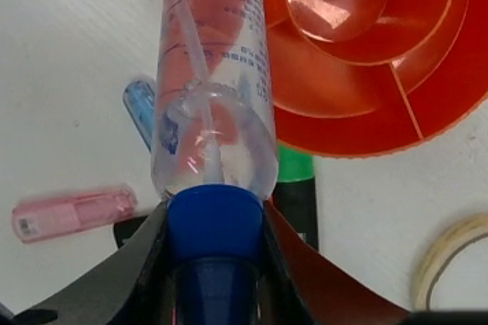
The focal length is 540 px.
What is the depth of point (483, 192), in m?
0.328
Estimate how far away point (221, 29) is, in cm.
14.5
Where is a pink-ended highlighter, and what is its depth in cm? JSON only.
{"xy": [54, 215], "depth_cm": 35.5}
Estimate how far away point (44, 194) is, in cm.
36.5
